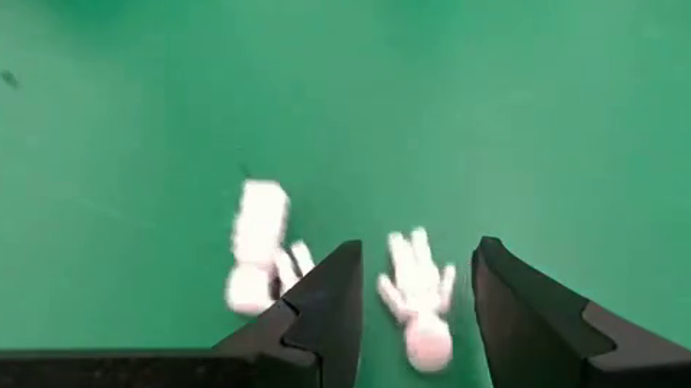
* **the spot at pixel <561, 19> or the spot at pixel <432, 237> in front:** spot at pixel <432, 237>
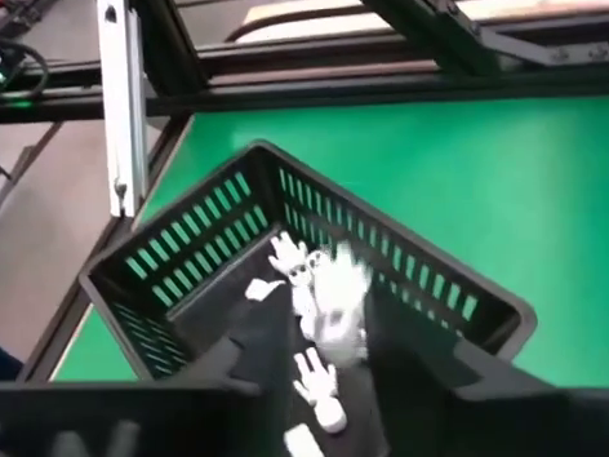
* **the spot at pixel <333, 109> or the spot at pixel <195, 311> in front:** spot at pixel <195, 311>
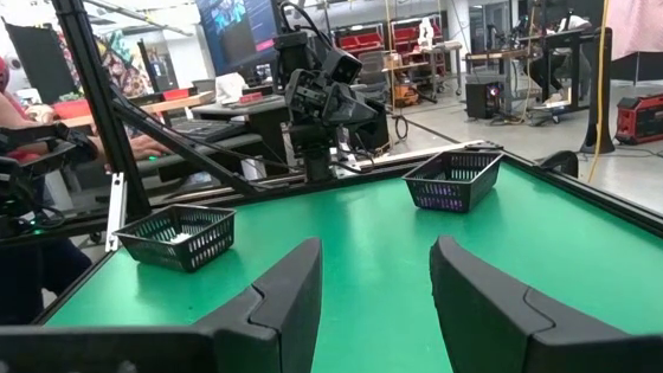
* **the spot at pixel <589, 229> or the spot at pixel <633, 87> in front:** spot at pixel <589, 229>
